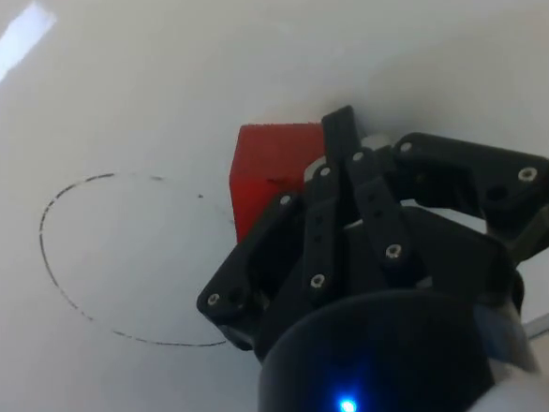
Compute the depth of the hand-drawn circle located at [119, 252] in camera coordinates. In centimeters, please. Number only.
34.8
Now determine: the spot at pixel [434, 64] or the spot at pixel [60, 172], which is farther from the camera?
spot at pixel [60, 172]
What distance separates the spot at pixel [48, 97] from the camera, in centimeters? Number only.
28.8
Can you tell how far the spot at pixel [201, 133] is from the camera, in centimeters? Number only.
29.4
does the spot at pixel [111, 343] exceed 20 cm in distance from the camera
Yes
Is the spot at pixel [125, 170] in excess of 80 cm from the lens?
No
